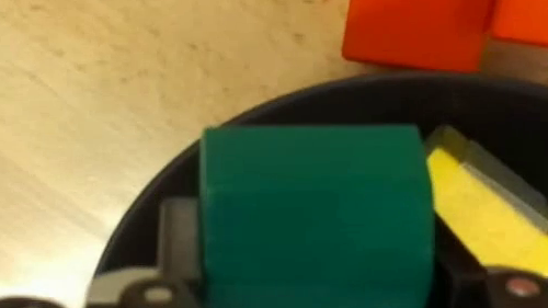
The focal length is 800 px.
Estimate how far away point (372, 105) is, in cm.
20.1
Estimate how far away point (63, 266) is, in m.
0.293
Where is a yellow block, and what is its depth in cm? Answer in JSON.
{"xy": [510, 230], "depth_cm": 19.1}
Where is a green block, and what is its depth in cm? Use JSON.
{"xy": [316, 189], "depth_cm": 14.7}
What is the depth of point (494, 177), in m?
0.193
